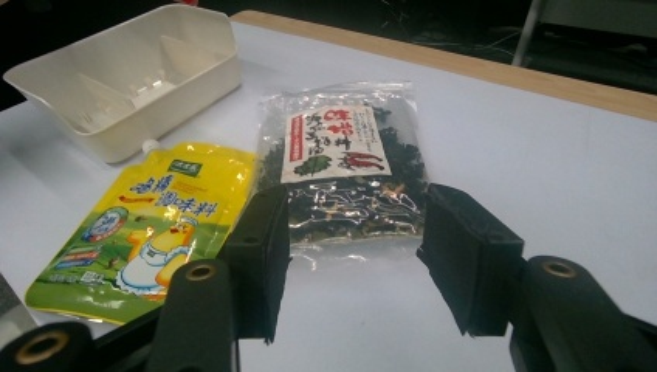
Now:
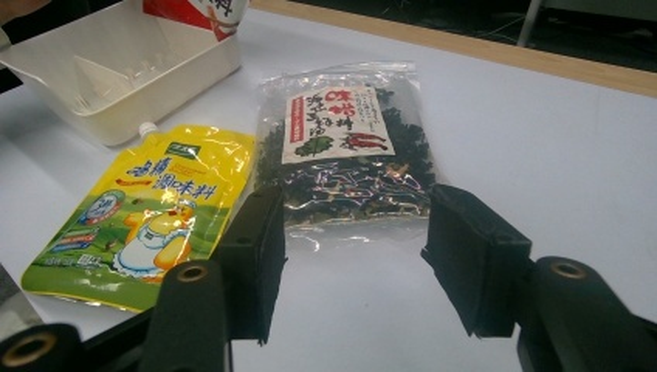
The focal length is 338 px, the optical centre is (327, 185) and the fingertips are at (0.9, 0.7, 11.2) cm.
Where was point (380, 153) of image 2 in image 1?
[376, 173]
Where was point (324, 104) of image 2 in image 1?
[323, 123]
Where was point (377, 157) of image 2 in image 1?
[374, 177]
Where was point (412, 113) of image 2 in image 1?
[409, 133]
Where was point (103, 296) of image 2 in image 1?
[105, 313]
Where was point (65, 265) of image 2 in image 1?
[69, 282]
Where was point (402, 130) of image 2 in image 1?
[398, 150]
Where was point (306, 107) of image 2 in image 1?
[305, 126]
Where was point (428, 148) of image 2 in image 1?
[423, 167]
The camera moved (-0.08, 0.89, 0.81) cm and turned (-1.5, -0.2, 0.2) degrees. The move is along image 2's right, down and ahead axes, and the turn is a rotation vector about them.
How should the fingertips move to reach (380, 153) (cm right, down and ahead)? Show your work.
Same point in image 1: (376, 173)
Lens distortion: small
With the camera's turn undone = (376, 173) rotated by (1.5, 0.2, -0.2) degrees = (377, 164)
Parallax in y = 164 - 153 = 11 px
Pixels from centre = 164 - 185 = -21 px
Depth = (focal length * move down - pixels from centre * move ahead) / parallax = (338 * 0.89 - (-21) * 0.81) / 11 = (300.82 - (-17.01)) / 11 = 317.83 / 11 = 28.9 cm
Right of the camera = (x - centre x) * depth / focal length = (380 - 327) * 28.9 / 338 = 4.5 cm
Down from the camera = (y - centre y) * depth / focal length = (153 - 185) * 28.9 / 338 = -2.7 cm
From the fingertips = (right, down, depth) - fingertips = (4.5, -2.7, 28.9) - (0.9, 0.7, 11.2) = (3.6, -3.4, 17.7) cm
Would the fingertips close on that exact spot? no
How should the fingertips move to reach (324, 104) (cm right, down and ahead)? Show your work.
Same point in image 1: (323, 123)
Lens distortion: small
With the camera's turn undone = (323, 123) rotated by (1.5, 0.2, -0.2) degrees = (324, 114)
Parallax in y = 114 - 104 = 10 px
Pixels from centre = 114 - 185 = -71 px
Depth = (focal length * move down - pixels from centre * move ahead) / parallax = (338 * 0.89 - (-71) * 0.81) / 10 = (300.82 - (-57.51)) / 10 = 358.33 / 10 = 35.8 cm
Right of the camera = (x - centre x) * depth / focal length = (324 - 327) * 35.8 / 338 = -0.3 cm
Down from the camera = (y - centre y) * depth / focal length = (104 - 185) * 35.8 / 338 = -8.6 cm
From the fingertips = (right, down, depth) - fingertips = (-0.3, -8.6, 35.8) - (0.9, 0.7, 11.2) = (-1.2, -9.3, 24.6) cm
Would the fingertips close on that exact spot? no
